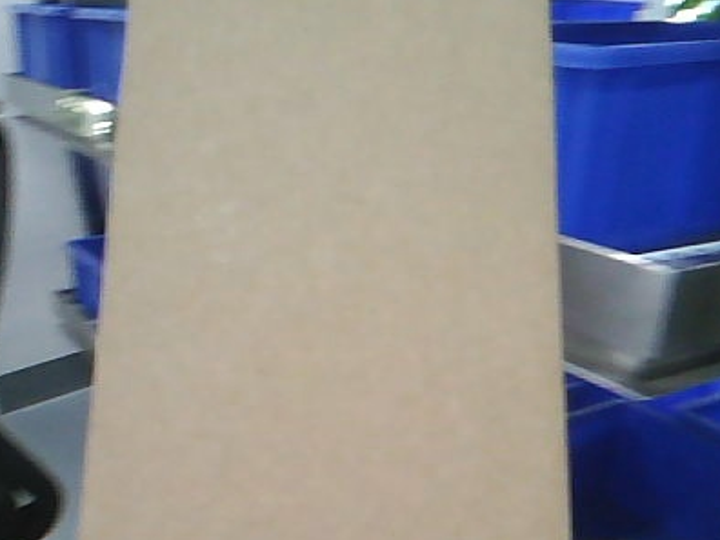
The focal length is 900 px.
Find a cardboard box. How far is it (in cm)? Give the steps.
Position in the image: (326, 411)
Endpoints: (95, 390), (562, 390)
Apparent span = 562 - 95 = 467 px
Real span: about 4.4 cm
Distance = focal length * real span / apparent span = 900 * 4.4 / 467 = 8.5 cm
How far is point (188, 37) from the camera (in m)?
0.10
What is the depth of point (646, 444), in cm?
137.4
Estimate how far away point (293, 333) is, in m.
0.09
